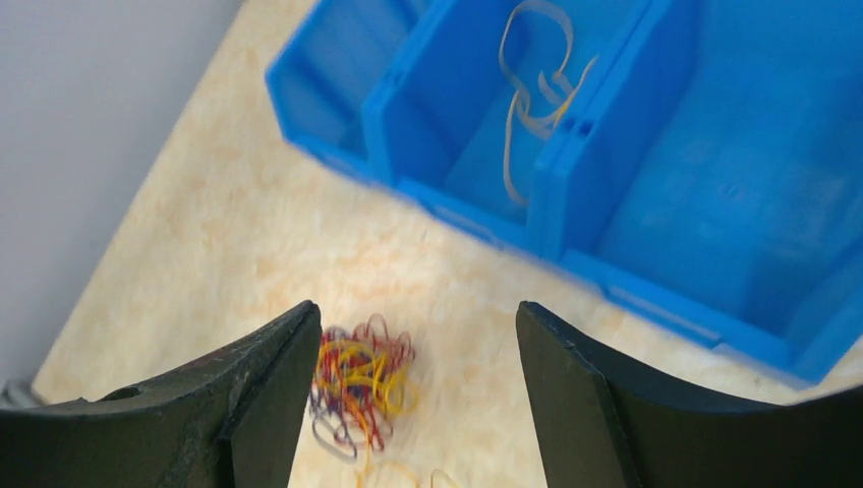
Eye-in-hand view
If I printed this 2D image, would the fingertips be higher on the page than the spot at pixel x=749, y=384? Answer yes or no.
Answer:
Yes
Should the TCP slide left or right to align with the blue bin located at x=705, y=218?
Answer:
right
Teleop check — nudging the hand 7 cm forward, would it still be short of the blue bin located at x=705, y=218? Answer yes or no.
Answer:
Yes
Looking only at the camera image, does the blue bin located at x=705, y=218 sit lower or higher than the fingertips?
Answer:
Higher
